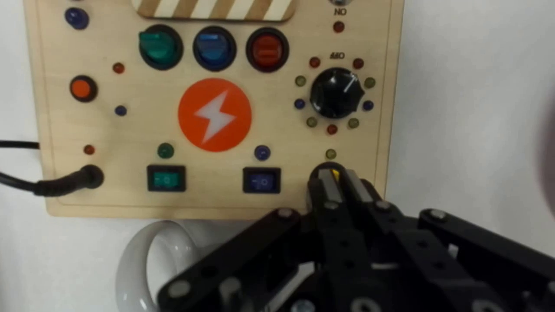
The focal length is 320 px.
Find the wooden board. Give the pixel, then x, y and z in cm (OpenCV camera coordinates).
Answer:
[148,110], at (-7.0, -2.5, 17.2)

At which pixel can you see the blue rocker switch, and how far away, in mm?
(261, 181), 180 mm

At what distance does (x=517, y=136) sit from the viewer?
20.5cm

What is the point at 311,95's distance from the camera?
0.168 m

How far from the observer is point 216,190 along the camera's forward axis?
18.1cm

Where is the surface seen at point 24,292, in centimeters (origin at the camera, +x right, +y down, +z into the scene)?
(-17.7, 9.5, 22.4)

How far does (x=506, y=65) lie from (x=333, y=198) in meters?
0.152

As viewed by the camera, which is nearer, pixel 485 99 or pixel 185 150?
pixel 185 150

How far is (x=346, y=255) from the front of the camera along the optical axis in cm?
9.2

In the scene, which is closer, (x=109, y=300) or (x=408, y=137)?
(x=408, y=137)

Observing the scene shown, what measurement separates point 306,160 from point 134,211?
0.338ft

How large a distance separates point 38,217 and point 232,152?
14.7 cm

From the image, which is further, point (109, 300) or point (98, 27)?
point (109, 300)

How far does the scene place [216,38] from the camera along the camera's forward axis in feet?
0.515

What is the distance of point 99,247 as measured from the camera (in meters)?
0.218

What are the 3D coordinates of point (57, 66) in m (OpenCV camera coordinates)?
(-0.117, -0.048, 0.168)

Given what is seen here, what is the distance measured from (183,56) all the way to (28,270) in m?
0.188

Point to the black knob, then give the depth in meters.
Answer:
(336, 93), 0.156 meters

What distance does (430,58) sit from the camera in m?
0.195

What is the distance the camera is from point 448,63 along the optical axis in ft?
0.644
